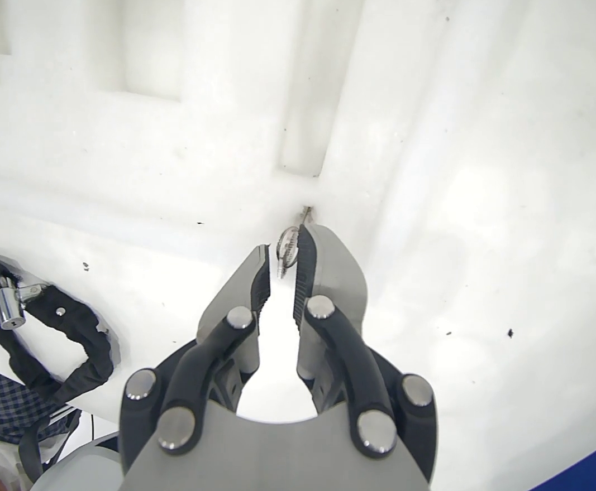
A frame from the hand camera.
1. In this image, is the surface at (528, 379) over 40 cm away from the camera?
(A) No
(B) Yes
A
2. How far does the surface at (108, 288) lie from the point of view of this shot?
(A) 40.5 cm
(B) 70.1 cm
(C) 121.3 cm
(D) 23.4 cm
D
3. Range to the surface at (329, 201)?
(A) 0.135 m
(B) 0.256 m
A
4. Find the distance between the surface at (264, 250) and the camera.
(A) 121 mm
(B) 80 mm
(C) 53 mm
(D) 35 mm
A
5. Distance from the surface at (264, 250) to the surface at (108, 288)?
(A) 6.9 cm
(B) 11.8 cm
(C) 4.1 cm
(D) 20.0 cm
D
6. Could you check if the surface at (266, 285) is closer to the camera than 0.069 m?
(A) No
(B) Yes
A
